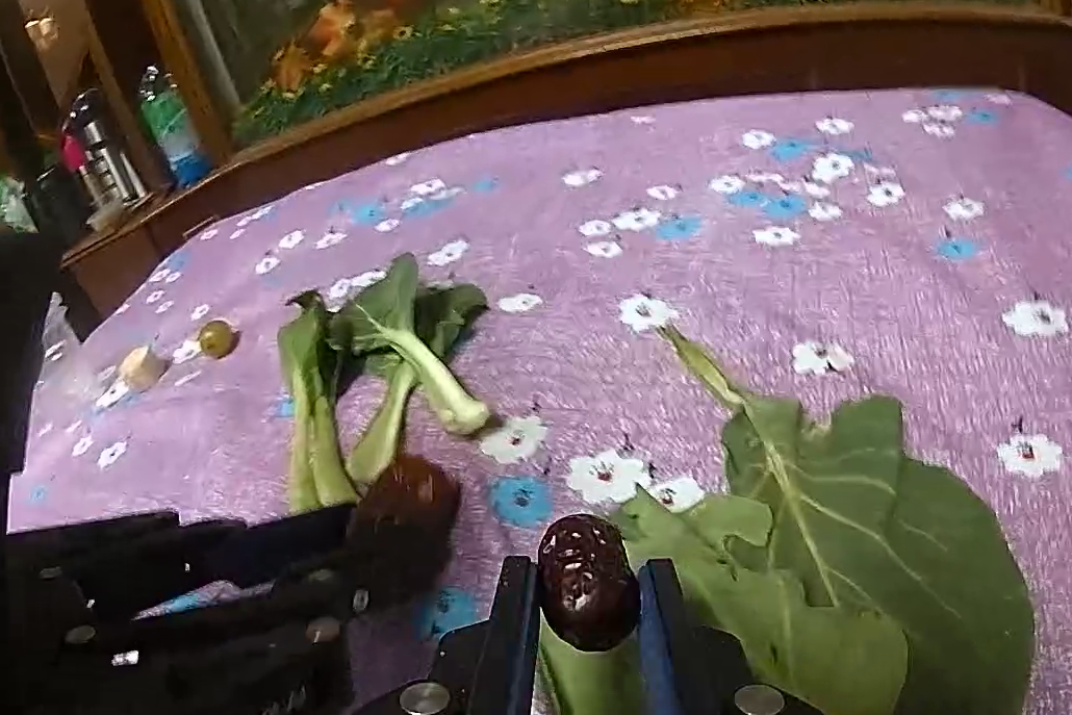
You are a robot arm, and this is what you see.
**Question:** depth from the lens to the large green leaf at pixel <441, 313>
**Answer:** approx. 298 mm

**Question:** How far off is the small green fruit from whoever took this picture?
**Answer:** approx. 359 mm

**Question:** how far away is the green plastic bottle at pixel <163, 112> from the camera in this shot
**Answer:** approx. 1142 mm

